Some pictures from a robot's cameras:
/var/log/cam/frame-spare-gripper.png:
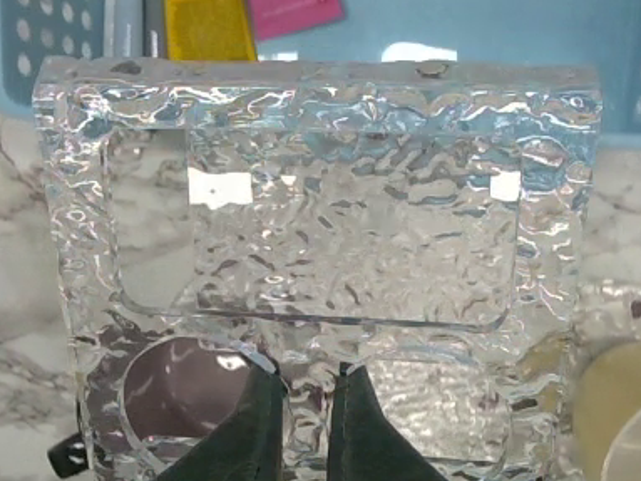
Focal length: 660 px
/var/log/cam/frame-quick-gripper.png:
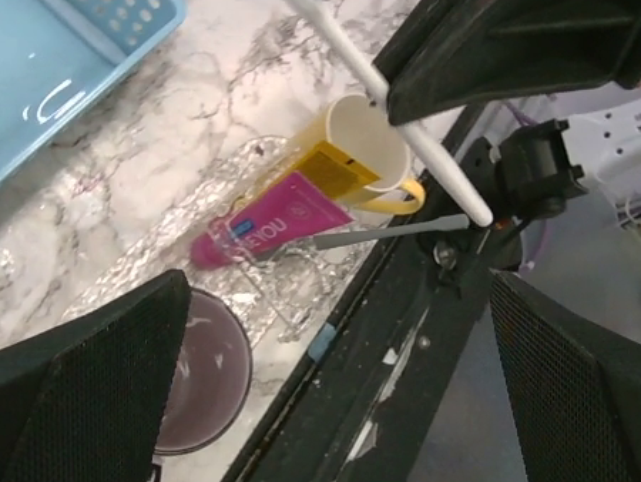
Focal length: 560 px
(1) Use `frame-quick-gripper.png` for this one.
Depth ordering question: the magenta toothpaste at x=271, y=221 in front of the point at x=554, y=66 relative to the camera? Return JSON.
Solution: {"value": false}
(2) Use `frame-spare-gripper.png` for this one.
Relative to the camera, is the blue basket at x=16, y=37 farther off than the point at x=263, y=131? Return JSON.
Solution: {"value": true}
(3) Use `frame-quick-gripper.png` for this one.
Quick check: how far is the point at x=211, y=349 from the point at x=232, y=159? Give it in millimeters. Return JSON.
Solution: {"value_mm": 177}
